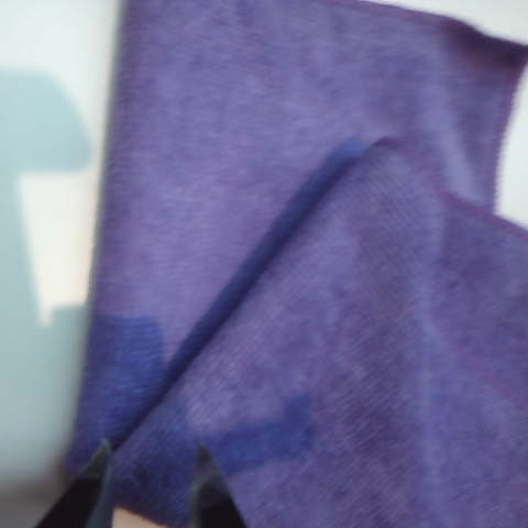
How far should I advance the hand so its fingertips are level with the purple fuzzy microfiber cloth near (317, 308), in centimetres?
Estimated 6.1 cm.

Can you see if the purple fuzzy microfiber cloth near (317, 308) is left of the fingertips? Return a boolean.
false

